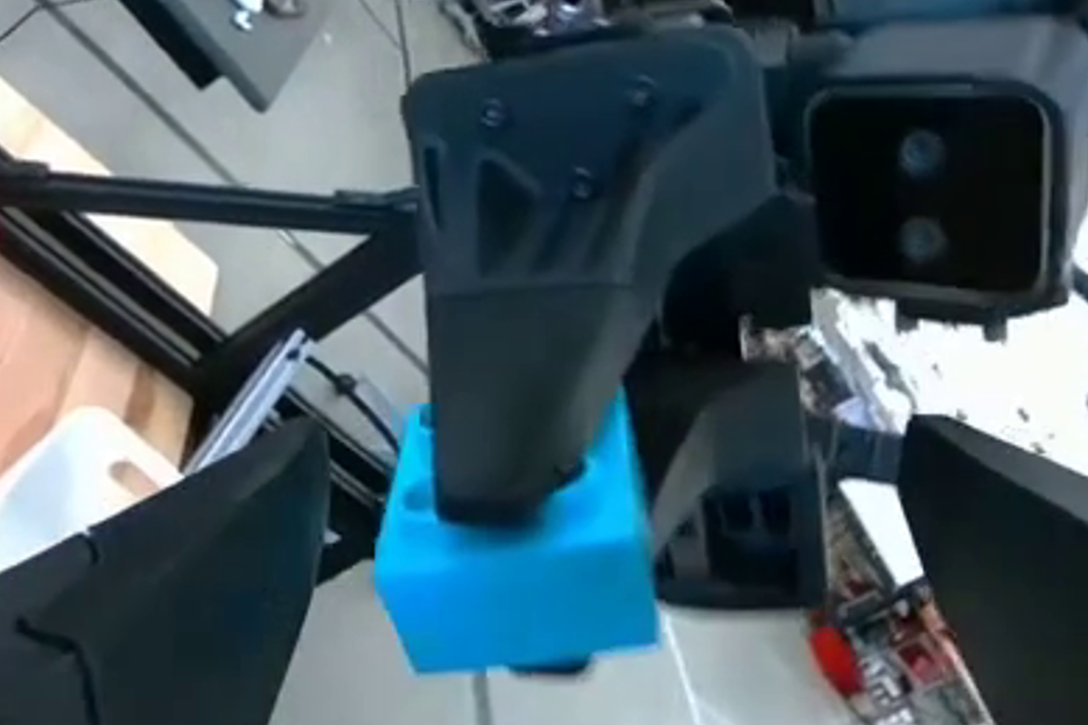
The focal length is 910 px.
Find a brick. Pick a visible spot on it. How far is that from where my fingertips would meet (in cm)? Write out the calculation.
Where the fingertips would meet: at (623, 452), depth: about 11.0 cm
Brick: at (518, 552), depth: about 10.3 cm
Forward = object depth - fingertip depth = 10.3 - 11.0 = -0.7 cm
Right of the fingertips: about -1.2 cm
Down from the fingertips: about 1.0 cm
Total distance = sqrt(forward^2 + right^2 + down^2) = sqrt((-0.7)^2 + (-1.2)^2 + 1.0^2) = 1.7 cm
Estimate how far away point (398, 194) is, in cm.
65.4
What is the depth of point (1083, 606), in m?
0.076
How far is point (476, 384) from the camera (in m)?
0.114
